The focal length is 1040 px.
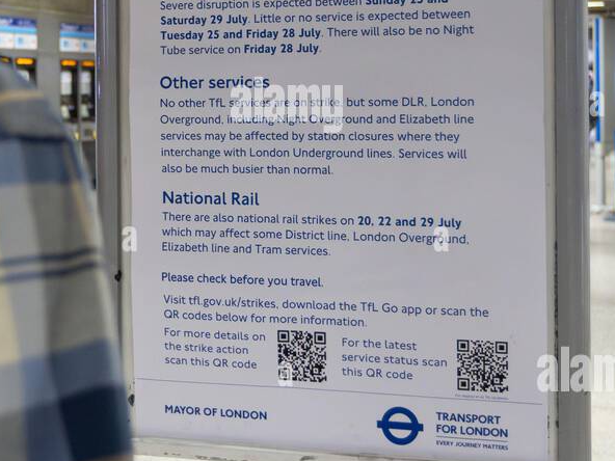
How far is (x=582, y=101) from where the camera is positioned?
1.96 meters

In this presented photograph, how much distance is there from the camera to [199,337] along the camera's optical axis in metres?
2.22

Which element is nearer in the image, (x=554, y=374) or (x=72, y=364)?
(x=72, y=364)

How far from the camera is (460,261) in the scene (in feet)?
6.69

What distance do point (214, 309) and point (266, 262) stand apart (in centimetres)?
16

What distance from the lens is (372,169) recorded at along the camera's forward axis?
6.80 feet

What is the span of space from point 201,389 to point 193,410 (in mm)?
48

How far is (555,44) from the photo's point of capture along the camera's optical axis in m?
1.95

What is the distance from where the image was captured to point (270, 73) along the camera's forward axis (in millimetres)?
2125

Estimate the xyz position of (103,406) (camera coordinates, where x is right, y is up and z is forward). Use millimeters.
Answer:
(-143, -123, 739)

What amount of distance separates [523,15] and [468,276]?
512mm

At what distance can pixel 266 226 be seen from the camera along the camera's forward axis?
2.15 metres

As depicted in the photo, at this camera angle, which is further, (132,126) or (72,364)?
(132,126)

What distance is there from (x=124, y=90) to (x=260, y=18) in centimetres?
35

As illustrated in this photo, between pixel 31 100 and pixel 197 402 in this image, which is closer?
pixel 31 100

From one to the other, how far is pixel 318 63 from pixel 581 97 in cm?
52

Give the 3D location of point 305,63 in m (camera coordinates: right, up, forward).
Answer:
(0.00, 0.34, 2.10)

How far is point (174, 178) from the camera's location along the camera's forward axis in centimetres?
221

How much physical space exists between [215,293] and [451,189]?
543mm

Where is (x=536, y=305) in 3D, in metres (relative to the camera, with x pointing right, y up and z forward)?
(0.43, -0.14, 2.01)

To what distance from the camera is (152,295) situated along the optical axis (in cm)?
224
